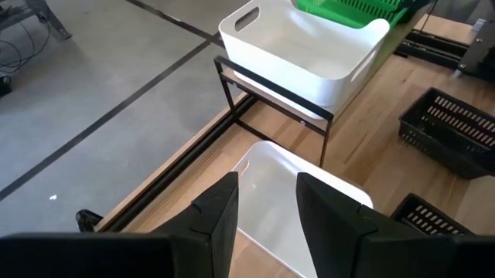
[request] Is a 70 cm forward movement of the gripper going to overshoot the white solid-walled rectangular plastic basket at (268, 167) with the fingertips?
A: No
B: Yes
[reply] B
[request] Which horizontal side of the robot's hand does the green basket at (353, 12) occupy in the photo?
A: left
B: right
[reply] B
[request] The green basket at (353, 12) is the target. Which way does the white solid-walled rectangular plastic basket at (268, 167) have to move in the image to reach it, right or left?
A: left
B: right
[reply] B
